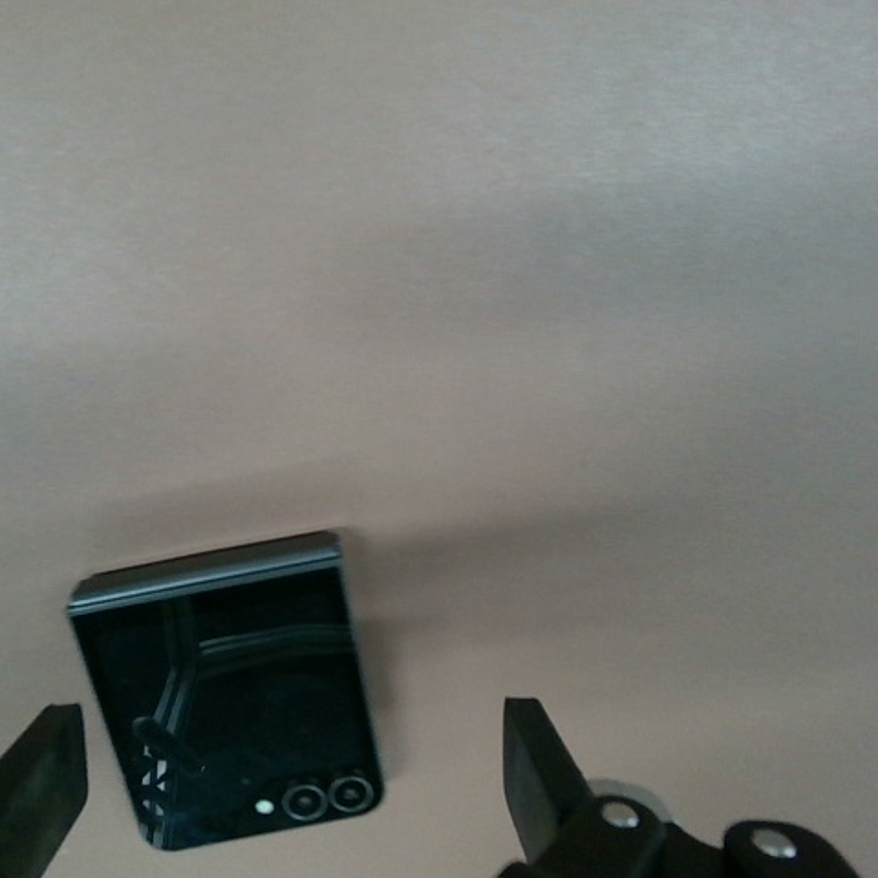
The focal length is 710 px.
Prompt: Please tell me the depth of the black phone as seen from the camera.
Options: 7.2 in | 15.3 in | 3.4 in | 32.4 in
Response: 7.2 in

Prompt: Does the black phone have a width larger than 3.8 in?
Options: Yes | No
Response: No

